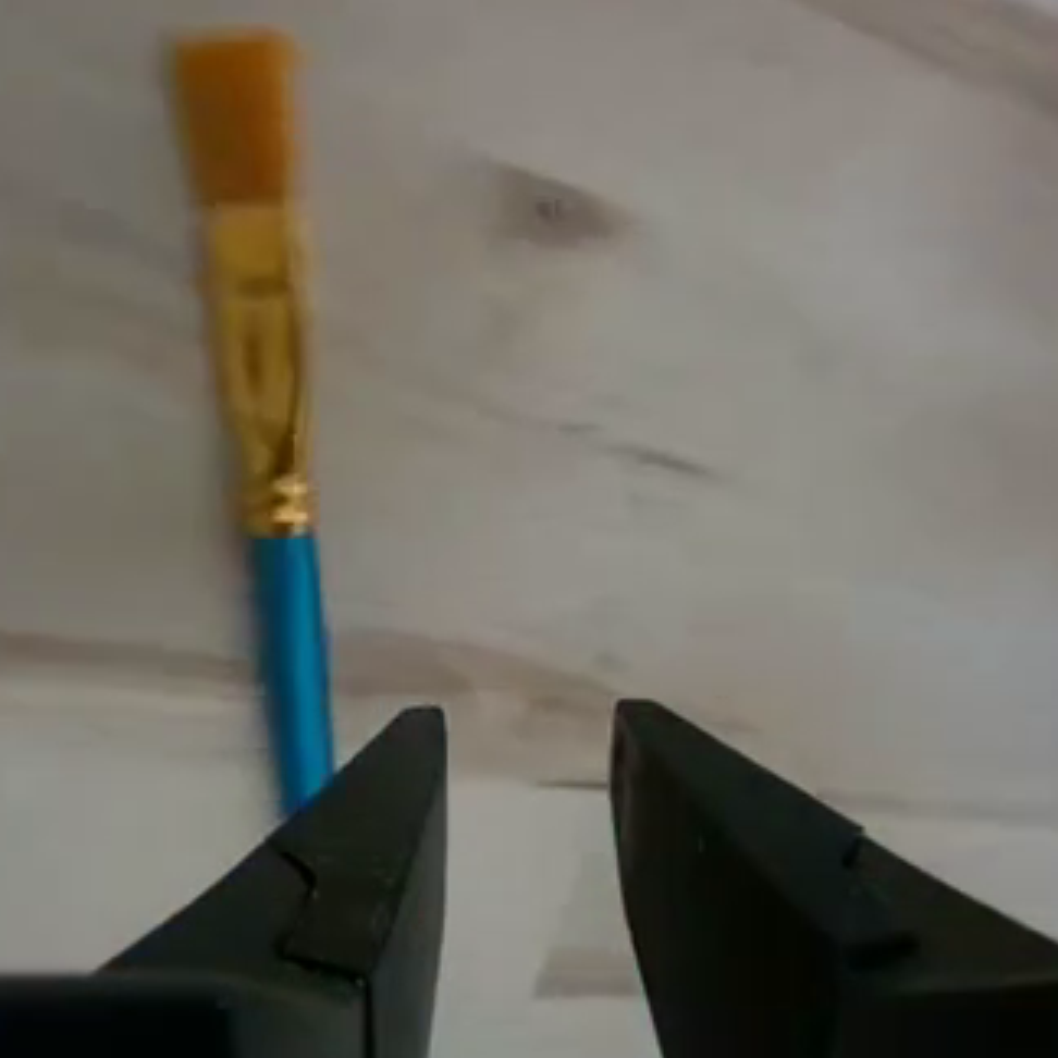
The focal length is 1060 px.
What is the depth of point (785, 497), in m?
0.169
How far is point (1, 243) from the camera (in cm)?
11.7
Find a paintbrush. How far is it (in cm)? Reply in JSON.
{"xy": [233, 66], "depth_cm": 11.8}
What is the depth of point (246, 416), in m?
0.133
